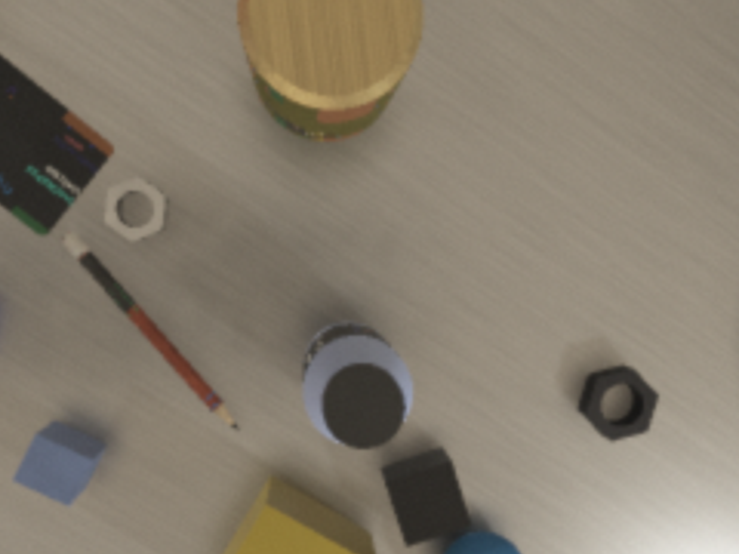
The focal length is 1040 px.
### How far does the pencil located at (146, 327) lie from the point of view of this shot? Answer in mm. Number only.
486

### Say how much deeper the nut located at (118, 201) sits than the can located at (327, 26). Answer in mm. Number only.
107

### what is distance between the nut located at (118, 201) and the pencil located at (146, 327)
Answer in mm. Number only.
59

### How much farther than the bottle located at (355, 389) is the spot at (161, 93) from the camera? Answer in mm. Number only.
123

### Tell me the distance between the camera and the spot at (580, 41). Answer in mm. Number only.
502

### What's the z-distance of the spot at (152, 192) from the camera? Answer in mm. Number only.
478

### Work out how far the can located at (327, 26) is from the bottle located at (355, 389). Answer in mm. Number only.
128

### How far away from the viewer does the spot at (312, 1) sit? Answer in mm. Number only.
372

